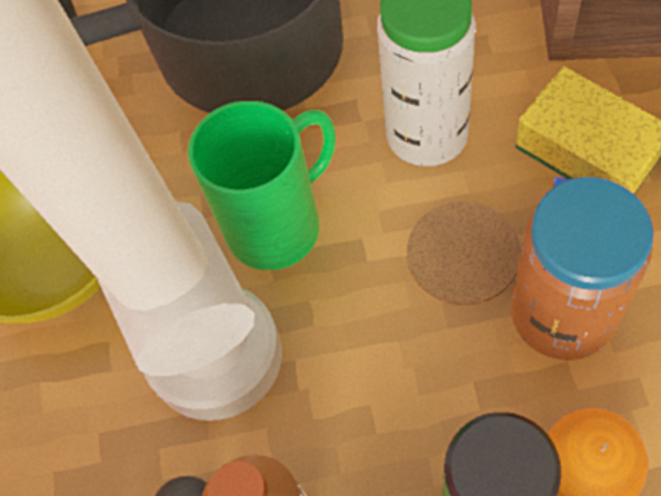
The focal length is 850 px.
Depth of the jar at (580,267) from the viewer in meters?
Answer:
0.497
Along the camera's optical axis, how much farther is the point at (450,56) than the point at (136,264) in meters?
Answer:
0.138
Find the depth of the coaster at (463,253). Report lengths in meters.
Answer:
0.655
